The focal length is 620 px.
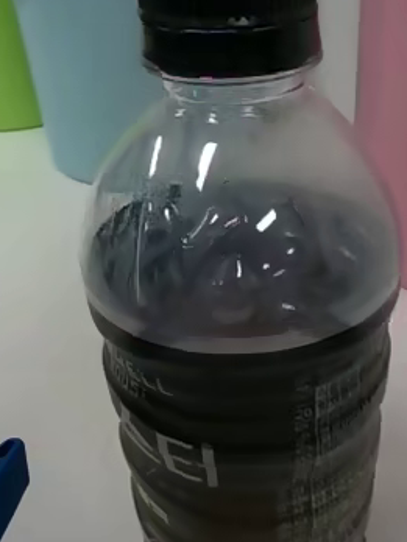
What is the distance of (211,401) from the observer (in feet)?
0.372

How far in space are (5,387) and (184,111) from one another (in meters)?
0.208

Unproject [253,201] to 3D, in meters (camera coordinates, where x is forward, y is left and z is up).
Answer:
(0.103, -0.008, 0.012)

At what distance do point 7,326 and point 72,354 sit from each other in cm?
4.5

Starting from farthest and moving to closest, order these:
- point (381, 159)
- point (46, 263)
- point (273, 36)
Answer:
point (46, 263) → point (381, 159) → point (273, 36)

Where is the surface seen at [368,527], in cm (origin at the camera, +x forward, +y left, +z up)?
(20.6, -5.7, -8.8)

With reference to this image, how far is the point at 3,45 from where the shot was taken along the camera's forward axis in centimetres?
50.3

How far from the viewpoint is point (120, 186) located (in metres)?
0.116

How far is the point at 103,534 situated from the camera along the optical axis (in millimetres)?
213

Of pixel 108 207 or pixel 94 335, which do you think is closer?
pixel 108 207

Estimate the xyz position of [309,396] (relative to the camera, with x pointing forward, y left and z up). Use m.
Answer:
(0.115, -0.020, -0.024)

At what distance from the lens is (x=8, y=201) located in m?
0.435

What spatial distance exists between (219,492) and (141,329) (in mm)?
45

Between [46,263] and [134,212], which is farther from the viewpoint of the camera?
[46,263]

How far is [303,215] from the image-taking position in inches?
4.14

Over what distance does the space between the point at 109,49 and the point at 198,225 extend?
1.043ft

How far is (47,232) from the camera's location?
0.394m

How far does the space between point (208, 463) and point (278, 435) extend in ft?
0.055

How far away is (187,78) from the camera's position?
0.332 ft

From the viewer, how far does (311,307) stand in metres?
0.105

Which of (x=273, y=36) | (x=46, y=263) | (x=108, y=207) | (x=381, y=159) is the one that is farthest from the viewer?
(x=46, y=263)

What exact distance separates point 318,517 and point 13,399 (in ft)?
0.560

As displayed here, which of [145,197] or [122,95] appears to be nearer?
[145,197]
